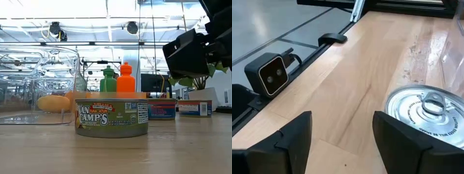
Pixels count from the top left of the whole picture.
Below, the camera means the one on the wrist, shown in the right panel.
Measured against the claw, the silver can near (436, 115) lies right.
